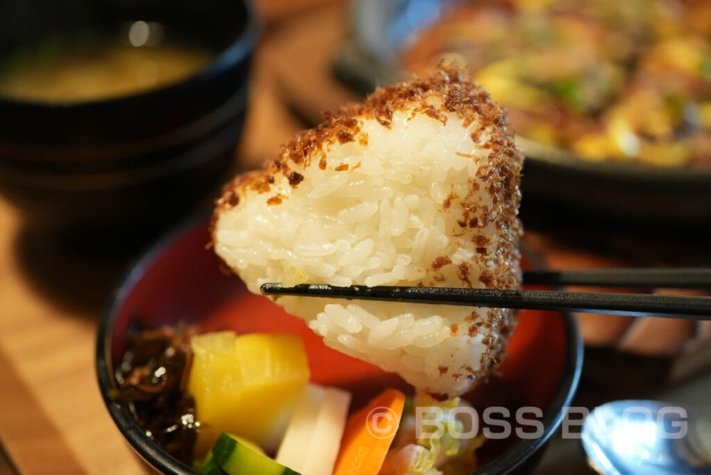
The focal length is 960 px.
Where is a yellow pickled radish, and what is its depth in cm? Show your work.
Location: (246, 385)
Endpoints: (196, 445), (300, 339)
Apparent size = √((300 − 196)² + (445 − 339)²) = 148 px
Physical size ≈ 3.5 cm
Distance from the camera = focal length × physical size / apparent size = 960 × 3.5 / 148 = 22.7 cm
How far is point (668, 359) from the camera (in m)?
0.276
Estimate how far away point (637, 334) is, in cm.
28.1
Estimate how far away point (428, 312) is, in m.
0.213
